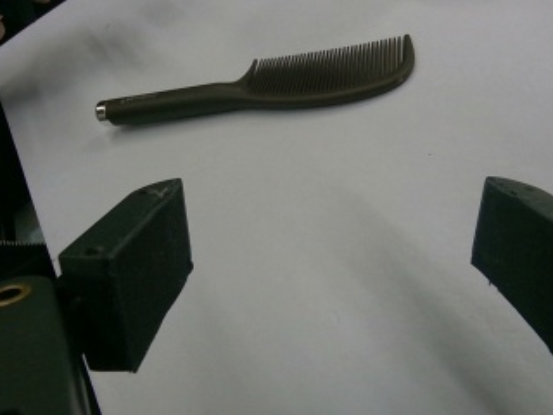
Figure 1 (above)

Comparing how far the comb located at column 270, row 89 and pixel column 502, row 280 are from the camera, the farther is the comb located at column 270, row 89.
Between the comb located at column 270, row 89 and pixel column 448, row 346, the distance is 17.1 cm.
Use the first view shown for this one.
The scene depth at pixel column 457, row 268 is 13.7 cm.
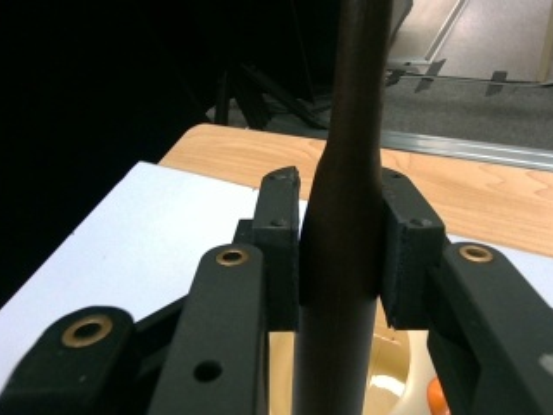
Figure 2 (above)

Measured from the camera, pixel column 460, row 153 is 119.4 cm away.
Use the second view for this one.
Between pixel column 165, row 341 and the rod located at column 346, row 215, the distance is 4.6 cm.
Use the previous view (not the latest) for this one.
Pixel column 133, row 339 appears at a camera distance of 7.6 cm.
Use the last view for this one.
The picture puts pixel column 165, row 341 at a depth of 7.4 cm.
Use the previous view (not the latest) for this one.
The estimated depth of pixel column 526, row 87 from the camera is 17.0 cm.
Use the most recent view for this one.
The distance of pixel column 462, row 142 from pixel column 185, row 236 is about 112.1 cm.
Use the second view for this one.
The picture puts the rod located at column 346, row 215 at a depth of 8.4 cm.
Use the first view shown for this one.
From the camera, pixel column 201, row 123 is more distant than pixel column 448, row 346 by 12.9 cm.
